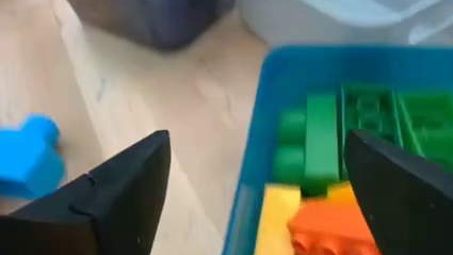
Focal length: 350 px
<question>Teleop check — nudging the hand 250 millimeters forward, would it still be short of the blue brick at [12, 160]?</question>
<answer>nope</answer>
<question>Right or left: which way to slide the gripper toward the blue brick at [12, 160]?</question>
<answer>Left for the blue brick at [12, 160].</answer>
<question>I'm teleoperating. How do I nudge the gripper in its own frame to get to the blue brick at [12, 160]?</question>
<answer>It's 156 millimeters left, 76 millimeters down and 106 millimeters forward.</answer>
